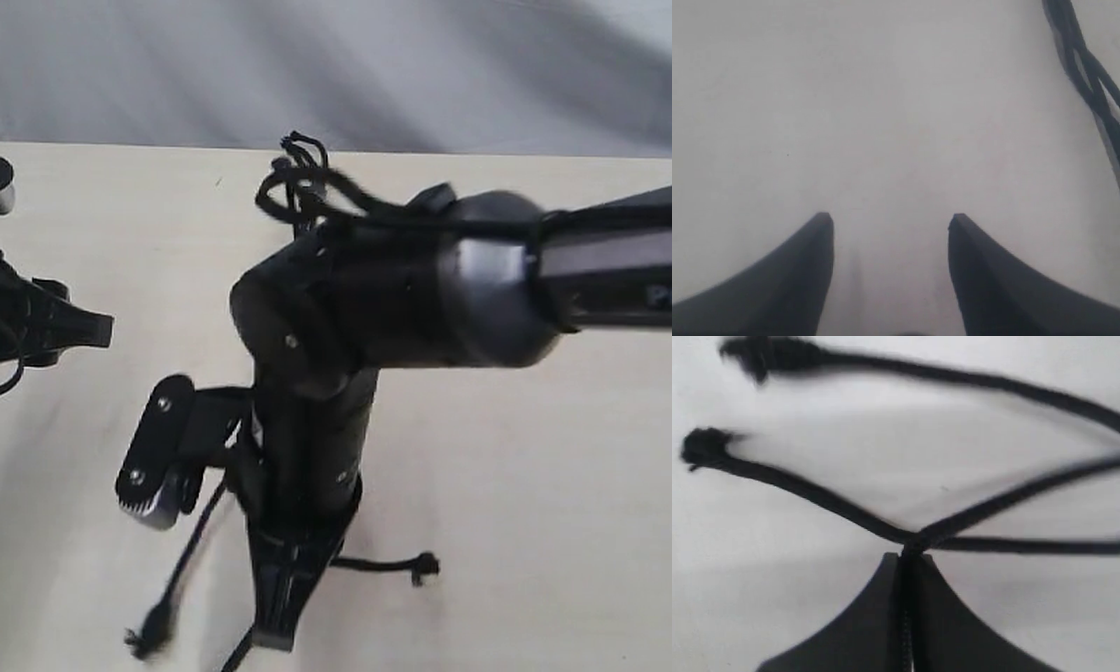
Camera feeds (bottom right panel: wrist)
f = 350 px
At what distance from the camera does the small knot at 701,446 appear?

Roughly 5.7 inches.

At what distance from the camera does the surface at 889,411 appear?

Roughly 5.6 inches.

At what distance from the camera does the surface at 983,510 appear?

Roughly 6.1 inches.

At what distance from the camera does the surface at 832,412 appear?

Roughly 5.6 inches.

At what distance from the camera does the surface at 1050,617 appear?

Roughly 6.9 inches.

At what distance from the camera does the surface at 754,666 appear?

Roughly 7.2 inches.

